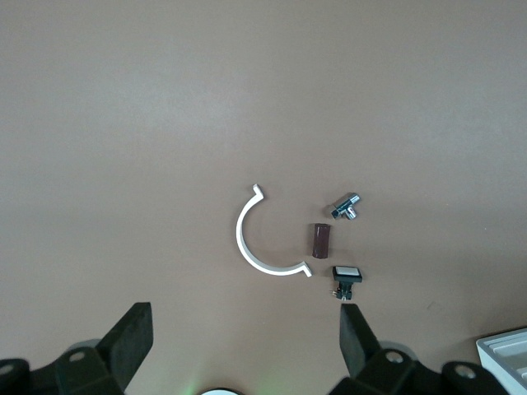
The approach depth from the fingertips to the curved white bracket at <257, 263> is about 435mm.
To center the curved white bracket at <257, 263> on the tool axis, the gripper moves 7mm left and 95mm down.
